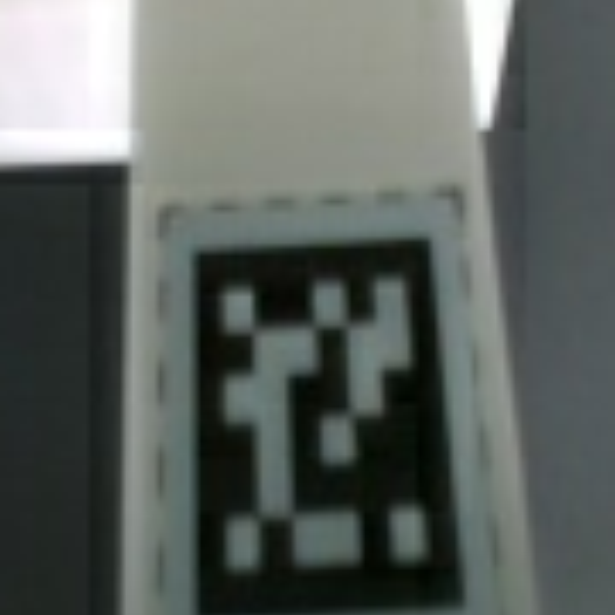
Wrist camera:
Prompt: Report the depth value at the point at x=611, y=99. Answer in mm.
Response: Roughly 260mm

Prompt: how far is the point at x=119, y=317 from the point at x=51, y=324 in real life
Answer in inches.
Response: Roughly 0.6in

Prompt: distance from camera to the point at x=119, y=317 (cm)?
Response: Roughly 25.5cm

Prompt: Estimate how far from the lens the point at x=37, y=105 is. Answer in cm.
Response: Roughly 19.4cm

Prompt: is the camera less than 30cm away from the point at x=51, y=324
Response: Yep

